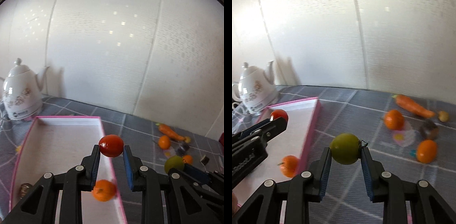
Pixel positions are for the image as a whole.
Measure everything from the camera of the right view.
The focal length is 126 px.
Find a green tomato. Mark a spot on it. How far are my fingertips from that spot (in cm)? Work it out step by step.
Where the fingertips would meet: at (346, 152), depth: about 12.9 cm
Green tomato: at (345, 148), depth: about 11.1 cm
Ahead = object depth - fingertip depth = 11.1 - 12.9 = -1.8 cm
Right of the fingertips: about -0.1 cm
Down from the fingertips: about -0.8 cm
Straight-line distance = sqrt(ahead^2 + right^2 + down^2) = sqrt((-1.8)^2 + (-0.1)^2 + (-0.8)^2) = 2.0 cm
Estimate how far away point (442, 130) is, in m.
0.209
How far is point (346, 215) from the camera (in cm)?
14.0
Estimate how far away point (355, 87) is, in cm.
39.4
